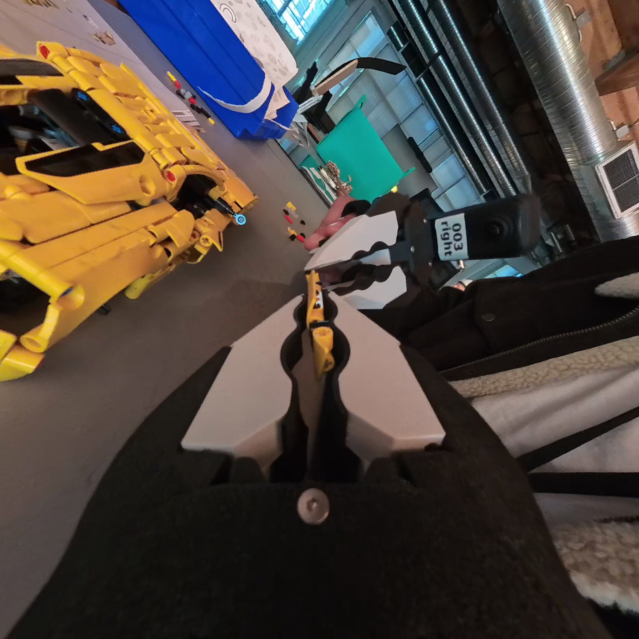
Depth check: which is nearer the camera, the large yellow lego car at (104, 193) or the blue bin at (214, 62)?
The large yellow lego car is closest.
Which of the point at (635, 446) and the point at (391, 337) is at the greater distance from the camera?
Farther: the point at (635, 446)
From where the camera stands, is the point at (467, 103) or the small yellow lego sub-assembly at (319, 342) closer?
The small yellow lego sub-assembly at (319, 342), it seems.
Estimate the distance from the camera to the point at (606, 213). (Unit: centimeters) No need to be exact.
Approximately 304 centimeters.
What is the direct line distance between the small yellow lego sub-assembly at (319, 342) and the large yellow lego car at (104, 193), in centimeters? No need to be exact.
roughly 11 centimeters
